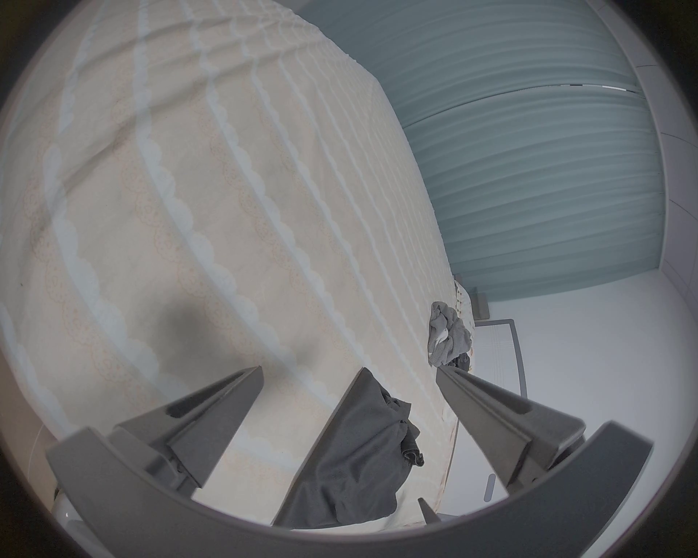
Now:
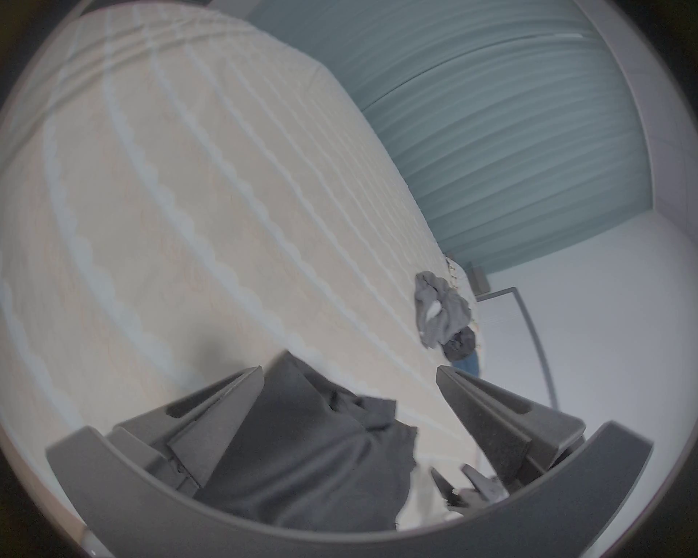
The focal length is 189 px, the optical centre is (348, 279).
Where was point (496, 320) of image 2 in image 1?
[489, 346]
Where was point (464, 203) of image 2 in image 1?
[480, 234]
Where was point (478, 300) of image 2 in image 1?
[476, 325]
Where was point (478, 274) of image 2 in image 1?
[481, 300]
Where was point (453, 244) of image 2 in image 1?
[463, 268]
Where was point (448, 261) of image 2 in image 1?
[457, 284]
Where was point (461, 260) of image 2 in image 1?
[467, 284]
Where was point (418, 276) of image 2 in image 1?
[434, 304]
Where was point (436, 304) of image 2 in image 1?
[445, 332]
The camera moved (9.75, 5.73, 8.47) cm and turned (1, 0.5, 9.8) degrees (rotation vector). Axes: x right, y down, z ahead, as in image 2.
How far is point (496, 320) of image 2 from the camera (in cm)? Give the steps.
In image 1: (489, 346)
Lens distortion: too large to triangulate
Depth ≈ 110.0 cm
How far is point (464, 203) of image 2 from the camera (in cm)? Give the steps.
In image 1: (480, 234)
Lens distortion: too large to triangulate
Depth ≈ 125.8 cm
